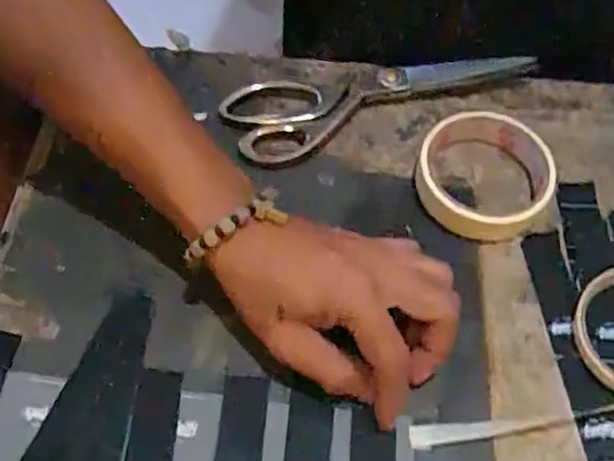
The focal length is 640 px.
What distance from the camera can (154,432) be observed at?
35.0cm

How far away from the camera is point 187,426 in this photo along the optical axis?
0.35 m

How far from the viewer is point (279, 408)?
0.36 m

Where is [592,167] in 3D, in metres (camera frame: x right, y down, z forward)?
(0.204, -0.045, 0.458)

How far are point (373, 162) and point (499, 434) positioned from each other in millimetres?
200

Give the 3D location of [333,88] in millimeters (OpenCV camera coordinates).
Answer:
(19, -103, 468)

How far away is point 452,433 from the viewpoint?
0.36 metres

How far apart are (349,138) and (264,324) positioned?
0.18 meters

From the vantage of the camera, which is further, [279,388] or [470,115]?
[470,115]

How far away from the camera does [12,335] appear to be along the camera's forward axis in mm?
368

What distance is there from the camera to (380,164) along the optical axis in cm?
45.9

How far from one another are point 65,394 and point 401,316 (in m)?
0.19

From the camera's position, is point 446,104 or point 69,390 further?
point 446,104

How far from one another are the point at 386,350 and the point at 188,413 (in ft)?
0.38

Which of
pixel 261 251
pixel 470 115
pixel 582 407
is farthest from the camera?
pixel 470 115

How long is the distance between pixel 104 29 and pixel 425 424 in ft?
0.93

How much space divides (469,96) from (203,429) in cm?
30.6

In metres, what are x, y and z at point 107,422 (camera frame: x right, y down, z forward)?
(-0.109, 0.105, 0.349)

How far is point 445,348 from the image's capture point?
35.4 cm

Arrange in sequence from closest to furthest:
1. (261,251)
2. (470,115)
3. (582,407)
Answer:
(261,251) → (582,407) → (470,115)

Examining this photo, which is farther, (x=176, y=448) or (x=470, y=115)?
(x=470, y=115)

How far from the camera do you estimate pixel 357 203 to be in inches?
17.18

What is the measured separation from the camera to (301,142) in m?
0.45
